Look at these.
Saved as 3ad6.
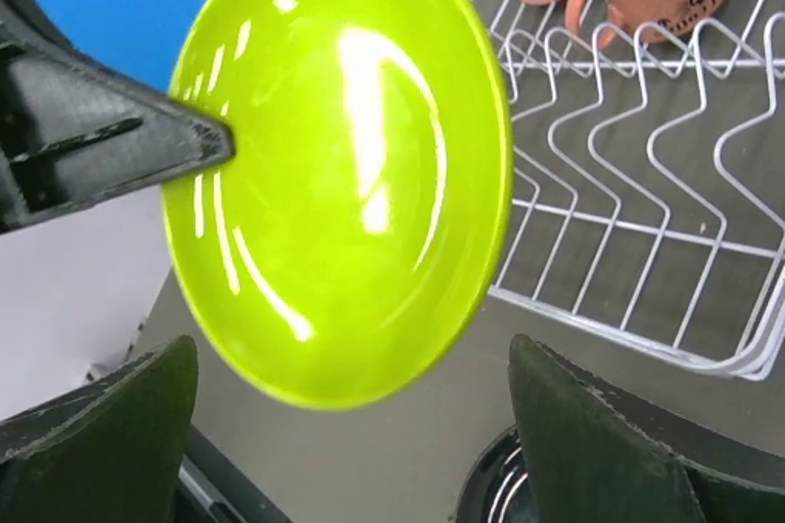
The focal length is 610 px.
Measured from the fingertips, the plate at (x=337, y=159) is 3.2 inches away.
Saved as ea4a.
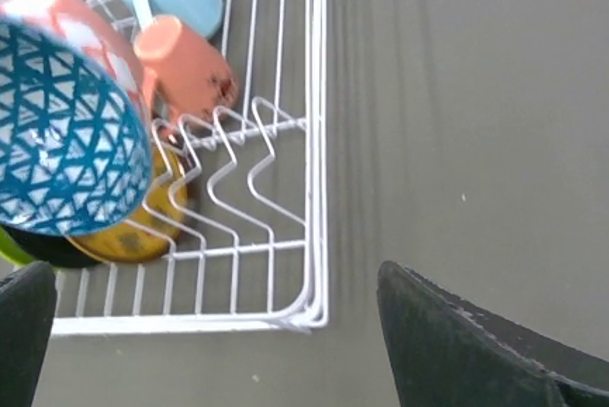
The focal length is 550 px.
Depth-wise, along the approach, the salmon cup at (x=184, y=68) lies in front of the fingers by 11.9 inches.
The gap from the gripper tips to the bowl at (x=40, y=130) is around 6.9 inches.
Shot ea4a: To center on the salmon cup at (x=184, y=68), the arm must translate left.
